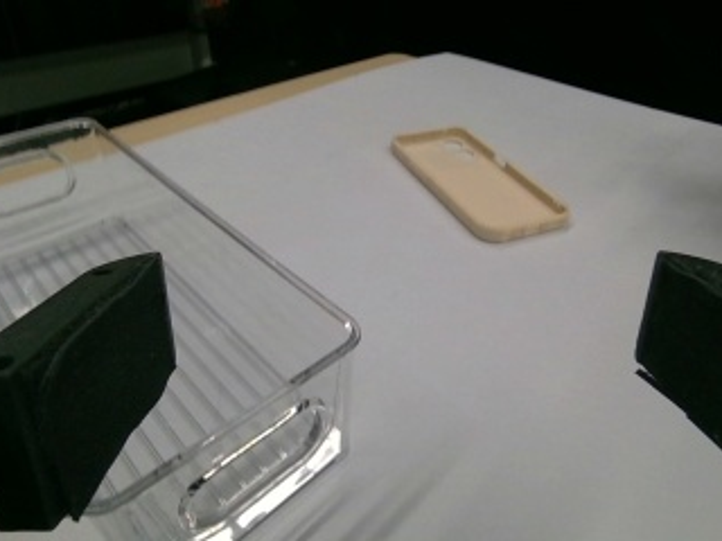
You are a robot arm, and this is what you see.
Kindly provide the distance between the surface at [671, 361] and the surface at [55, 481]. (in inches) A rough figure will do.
Around 4 inches, point to point.
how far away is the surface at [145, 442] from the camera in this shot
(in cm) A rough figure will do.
I'd estimate 22 centimetres.
